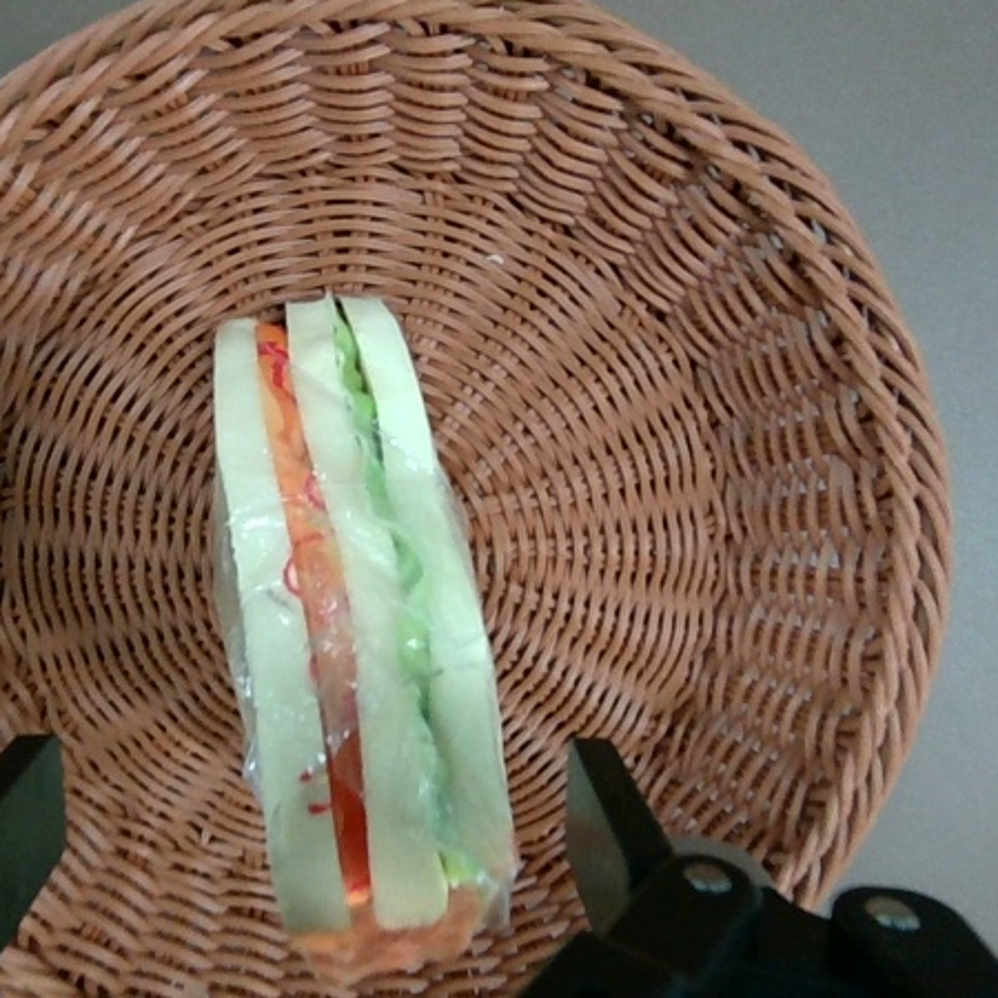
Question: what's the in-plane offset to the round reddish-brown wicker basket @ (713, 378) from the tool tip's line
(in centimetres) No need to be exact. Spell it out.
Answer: right: eleven centimetres; up: seven centimetres

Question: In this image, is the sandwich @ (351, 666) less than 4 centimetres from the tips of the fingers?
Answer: yes

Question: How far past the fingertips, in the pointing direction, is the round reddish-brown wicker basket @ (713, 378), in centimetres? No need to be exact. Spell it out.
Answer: nine centimetres

